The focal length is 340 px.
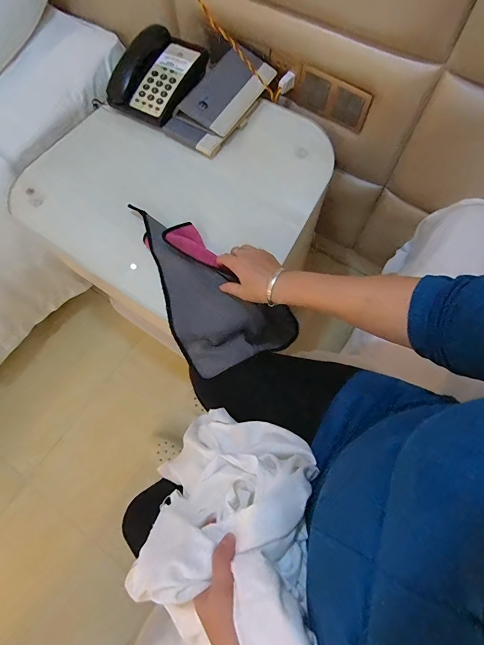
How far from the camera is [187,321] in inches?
23.84

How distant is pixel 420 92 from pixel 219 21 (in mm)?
459

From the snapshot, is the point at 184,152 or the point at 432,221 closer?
the point at 184,152

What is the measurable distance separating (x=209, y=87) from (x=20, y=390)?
107.0 centimetres

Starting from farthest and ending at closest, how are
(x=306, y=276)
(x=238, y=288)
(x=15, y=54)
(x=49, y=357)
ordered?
(x=49, y=357) > (x=15, y=54) > (x=238, y=288) > (x=306, y=276)

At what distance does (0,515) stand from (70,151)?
3.877ft

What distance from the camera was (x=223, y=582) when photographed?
362mm

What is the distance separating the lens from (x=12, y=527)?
1.166 metres

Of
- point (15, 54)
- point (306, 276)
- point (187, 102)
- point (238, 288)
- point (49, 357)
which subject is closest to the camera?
point (306, 276)

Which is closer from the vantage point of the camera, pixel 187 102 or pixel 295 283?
pixel 295 283

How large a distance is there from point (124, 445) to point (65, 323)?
0.476 metres

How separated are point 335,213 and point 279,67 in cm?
42.2

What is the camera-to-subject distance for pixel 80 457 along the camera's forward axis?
1.094 metres

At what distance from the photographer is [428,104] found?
2.245 feet

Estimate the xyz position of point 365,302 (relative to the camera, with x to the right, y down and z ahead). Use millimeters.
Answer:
(161, -27, 444)

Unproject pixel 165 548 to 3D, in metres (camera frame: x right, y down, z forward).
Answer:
(-0.091, 0.268, 0.402)

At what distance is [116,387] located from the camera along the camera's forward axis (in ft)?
3.917

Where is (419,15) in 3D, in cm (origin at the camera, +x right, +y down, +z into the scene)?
(29.9, -52.0, 57.4)

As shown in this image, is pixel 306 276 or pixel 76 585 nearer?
pixel 306 276

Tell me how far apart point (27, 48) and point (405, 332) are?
123.0 centimetres

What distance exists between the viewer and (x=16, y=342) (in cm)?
104.5

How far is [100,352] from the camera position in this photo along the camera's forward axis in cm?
120.5

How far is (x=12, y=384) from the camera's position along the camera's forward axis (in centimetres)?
112.9
